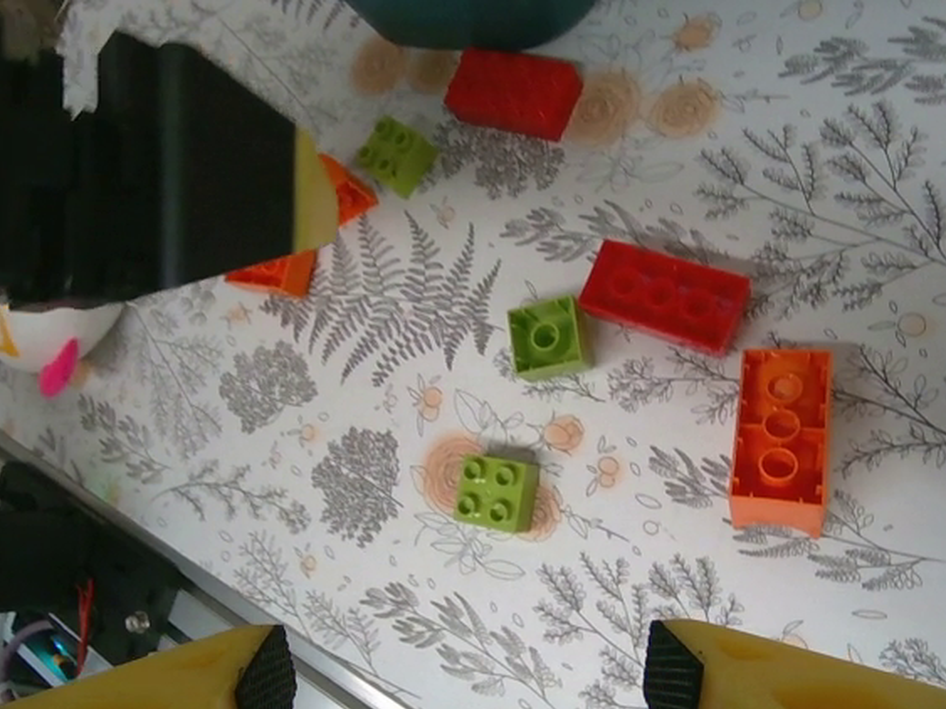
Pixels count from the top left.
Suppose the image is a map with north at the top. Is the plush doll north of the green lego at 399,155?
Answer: no
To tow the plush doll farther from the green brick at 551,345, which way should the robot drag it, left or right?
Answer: left
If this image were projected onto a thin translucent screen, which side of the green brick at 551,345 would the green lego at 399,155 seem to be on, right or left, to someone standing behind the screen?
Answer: right
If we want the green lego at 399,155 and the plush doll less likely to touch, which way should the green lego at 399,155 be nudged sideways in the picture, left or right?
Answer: right
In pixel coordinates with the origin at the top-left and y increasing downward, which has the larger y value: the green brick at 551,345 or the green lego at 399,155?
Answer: the green brick
